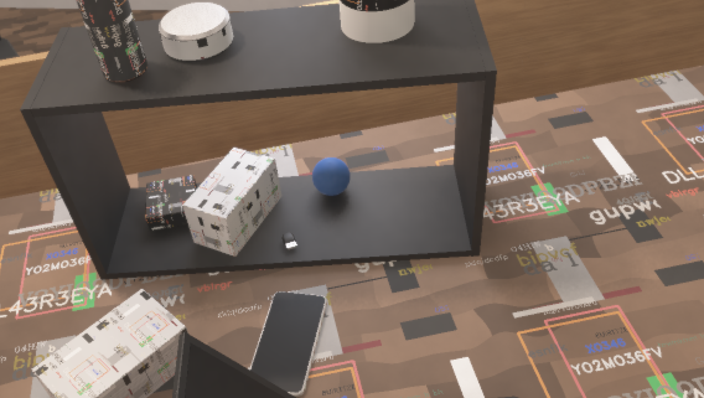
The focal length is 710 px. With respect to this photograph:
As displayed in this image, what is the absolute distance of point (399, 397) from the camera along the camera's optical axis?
0.83m

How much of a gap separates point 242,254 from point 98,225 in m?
0.20

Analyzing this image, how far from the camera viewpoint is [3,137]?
124.5 cm

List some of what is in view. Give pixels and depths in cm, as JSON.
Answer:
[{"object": "ball", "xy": [331, 176], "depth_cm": 102.9}, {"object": "can", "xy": [107, 16], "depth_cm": 75.3}]

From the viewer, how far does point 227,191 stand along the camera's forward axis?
0.98 metres

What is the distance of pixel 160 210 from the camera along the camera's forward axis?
3.376 feet

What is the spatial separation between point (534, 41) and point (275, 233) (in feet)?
2.18

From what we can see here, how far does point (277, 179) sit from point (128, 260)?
0.799 ft

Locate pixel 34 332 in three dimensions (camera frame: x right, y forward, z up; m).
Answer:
(-0.426, 0.927, -0.179)

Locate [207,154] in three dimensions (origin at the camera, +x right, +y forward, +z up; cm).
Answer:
(-28.0, 137.0, 8.6)

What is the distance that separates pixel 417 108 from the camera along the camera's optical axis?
1.41 meters

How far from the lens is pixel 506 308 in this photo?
2.995 feet

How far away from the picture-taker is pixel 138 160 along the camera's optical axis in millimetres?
1343

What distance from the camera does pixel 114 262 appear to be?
996 millimetres
